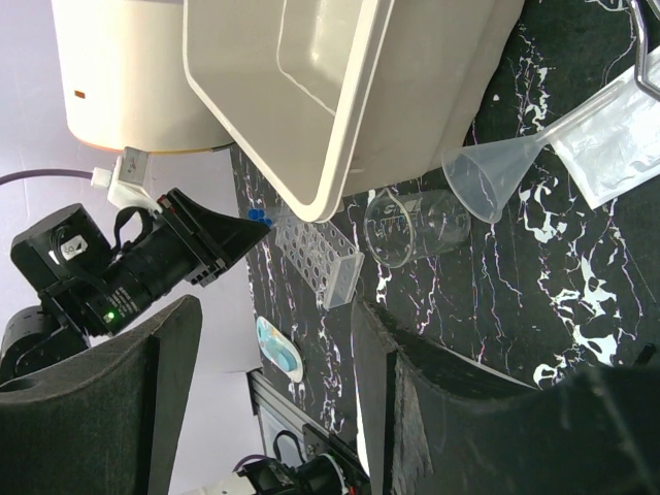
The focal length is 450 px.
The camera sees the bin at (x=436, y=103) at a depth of 297mm.
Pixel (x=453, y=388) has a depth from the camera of 70mm.
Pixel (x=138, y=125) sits 513mm from the camera.
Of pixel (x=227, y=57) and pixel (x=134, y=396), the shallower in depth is pixel (x=134, y=396).
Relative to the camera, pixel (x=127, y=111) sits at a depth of 504mm.
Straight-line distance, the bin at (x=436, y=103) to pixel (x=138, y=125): 370mm.
